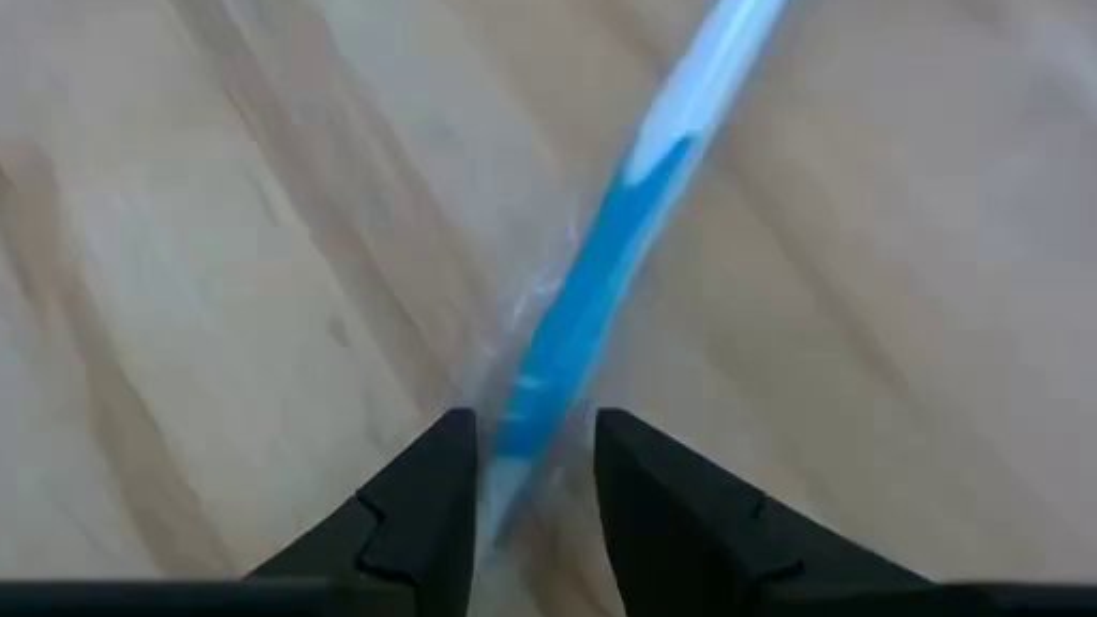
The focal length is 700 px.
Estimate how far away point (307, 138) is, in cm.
12.6
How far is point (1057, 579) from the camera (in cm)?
10.8
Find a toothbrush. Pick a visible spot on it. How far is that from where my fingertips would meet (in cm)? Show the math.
Where the fingertips would meet: at (532, 432), depth ≈ 11.0 cm
Toothbrush: at (656, 174), depth ≈ 12.2 cm
Forward = object depth − fingertip depth = 12.2 − 11.0 = 1.2 cm
Right of the fingertips ≈ 2.3 cm
Down from the fingertips ≈ -4.3 cm
Distance = √(forward² + right² + down²) = √(1.2² + 2.3² + (-4.3)²) = 5.0 cm
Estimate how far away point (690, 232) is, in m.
0.122
